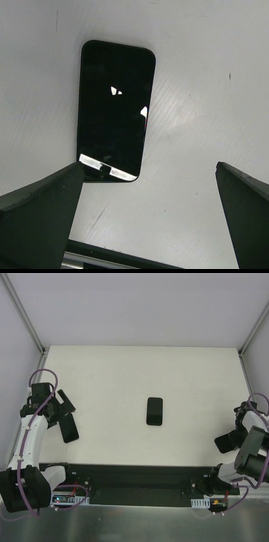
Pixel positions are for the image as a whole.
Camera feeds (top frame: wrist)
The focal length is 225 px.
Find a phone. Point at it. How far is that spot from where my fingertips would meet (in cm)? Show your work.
Where the fingertips would meet: pixel (149, 166), depth ≈ 14.9 cm
Phone: pixel (115, 134), depth ≈ 23.6 cm
Ahead = object depth − fingertip depth = 23.6 − 14.9 = 8.7 cm
Right of the fingertips ≈ -3.7 cm
Down from the fingertips ≈ -2.4 cm
Straight-line distance = √(ahead² + right² + down²) = √(8.7² + (-3.7)² + (-2.4)²) = 9.8 cm
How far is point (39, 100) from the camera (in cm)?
21.3
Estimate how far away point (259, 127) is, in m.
0.287
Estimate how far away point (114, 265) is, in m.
0.322
